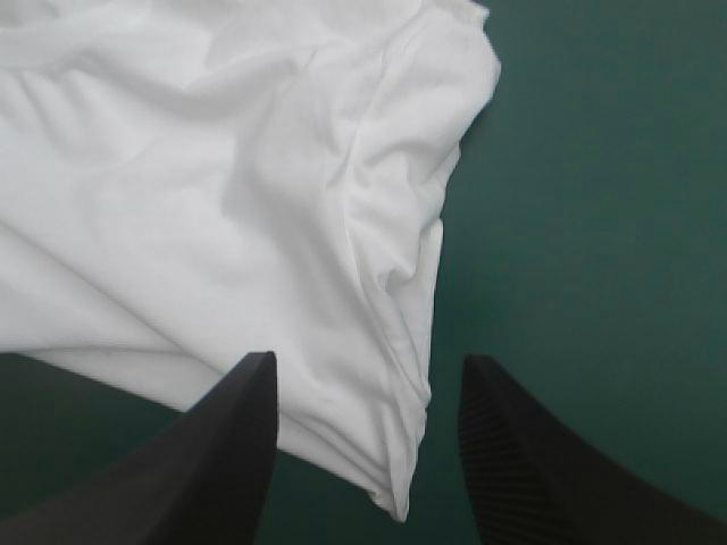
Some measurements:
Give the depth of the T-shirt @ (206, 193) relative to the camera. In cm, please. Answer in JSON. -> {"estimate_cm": 30}
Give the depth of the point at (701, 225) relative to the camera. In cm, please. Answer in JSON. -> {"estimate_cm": 28}
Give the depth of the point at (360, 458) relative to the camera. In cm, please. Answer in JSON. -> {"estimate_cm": 29}
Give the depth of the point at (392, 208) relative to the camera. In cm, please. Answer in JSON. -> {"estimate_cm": 29}
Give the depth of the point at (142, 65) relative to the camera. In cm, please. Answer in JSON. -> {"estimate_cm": 30}
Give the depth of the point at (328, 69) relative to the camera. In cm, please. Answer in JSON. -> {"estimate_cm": 30}
